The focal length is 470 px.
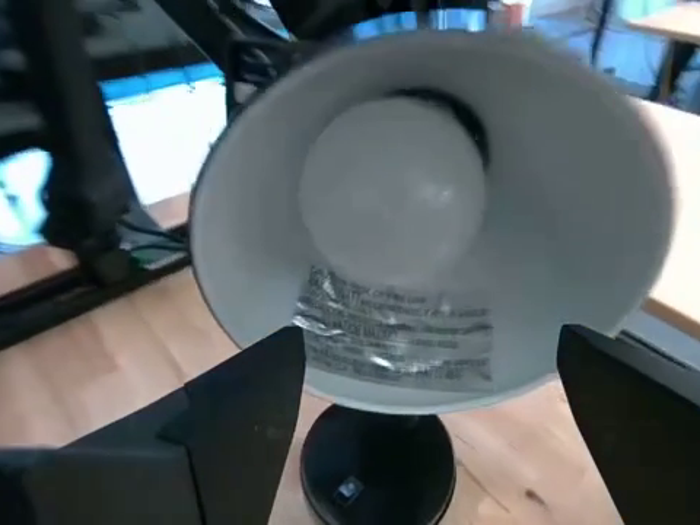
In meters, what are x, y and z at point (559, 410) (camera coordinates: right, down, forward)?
(0.204, 0.144, 0.442)

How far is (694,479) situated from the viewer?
6.1cm

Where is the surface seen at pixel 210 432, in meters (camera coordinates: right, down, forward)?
(-0.019, 0.023, 0.065)

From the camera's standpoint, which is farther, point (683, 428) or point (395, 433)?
point (395, 433)

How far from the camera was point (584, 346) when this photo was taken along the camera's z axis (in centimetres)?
8.9

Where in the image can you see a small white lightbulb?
(393, 181)

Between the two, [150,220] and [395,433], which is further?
[150,220]

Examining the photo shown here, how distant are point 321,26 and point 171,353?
0.377 m

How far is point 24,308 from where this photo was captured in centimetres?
56.9

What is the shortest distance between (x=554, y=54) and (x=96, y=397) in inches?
20.13

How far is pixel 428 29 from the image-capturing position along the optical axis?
0.389ft

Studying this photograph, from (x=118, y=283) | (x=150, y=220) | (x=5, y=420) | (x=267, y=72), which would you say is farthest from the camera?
(x=150, y=220)

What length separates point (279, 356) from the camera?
0.090m

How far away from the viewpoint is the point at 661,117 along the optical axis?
105.7 cm

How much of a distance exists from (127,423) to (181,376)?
1.538ft

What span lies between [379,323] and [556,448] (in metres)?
0.316

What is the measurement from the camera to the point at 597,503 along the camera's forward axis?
371mm

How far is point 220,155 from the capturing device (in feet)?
0.436
